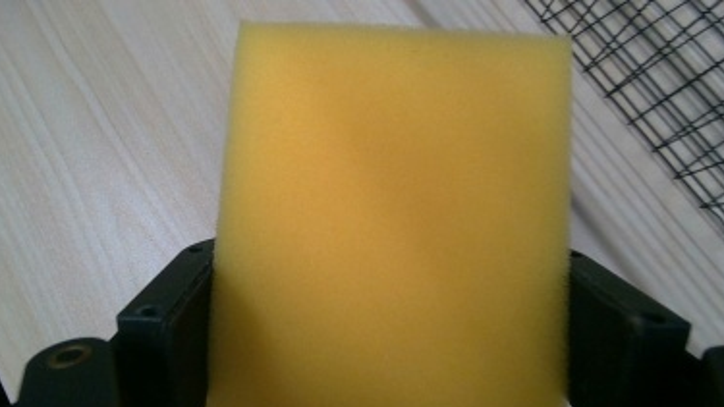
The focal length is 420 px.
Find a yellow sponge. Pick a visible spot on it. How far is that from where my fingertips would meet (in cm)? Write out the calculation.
Where the fingertips would meet: at (368, 255), depth ≈ 11.2 cm
Yellow sponge: at (390, 251), depth ≈ 7.0 cm
Ahead = object depth − fingertip depth = 7.0 − 11.2 = -4.2 cm
Right of the fingertips ≈ 0.0 cm
Down from the fingertips ≈ -0.3 cm
Distance = √(ahead² + right² + down²) = √((-4.2)² + 0.0² + (-0.3)²) = 4.2 cm
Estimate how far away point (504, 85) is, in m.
0.07
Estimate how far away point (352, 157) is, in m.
0.07
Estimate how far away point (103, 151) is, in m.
0.17
